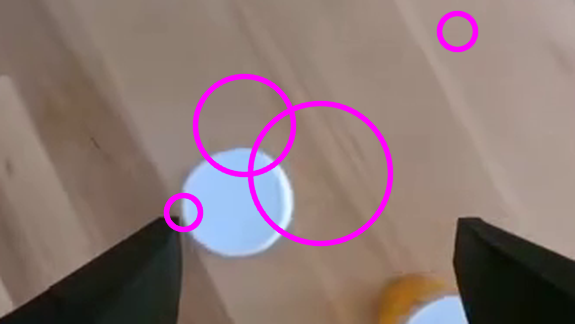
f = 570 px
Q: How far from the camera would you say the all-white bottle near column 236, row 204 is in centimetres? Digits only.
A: 19.2
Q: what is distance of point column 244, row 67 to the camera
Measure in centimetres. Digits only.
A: 26.4
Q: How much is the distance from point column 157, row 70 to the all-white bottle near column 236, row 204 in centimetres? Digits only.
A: 10.3
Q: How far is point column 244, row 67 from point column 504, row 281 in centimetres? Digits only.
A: 19.4
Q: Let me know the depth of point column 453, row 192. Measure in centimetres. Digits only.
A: 26.1
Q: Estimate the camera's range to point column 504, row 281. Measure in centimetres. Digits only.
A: 8.9
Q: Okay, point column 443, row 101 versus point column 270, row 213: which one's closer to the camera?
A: point column 270, row 213
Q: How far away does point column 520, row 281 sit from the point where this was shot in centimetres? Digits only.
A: 8.4
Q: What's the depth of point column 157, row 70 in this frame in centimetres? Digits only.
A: 26.4
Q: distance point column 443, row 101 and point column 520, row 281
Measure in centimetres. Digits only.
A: 18.8
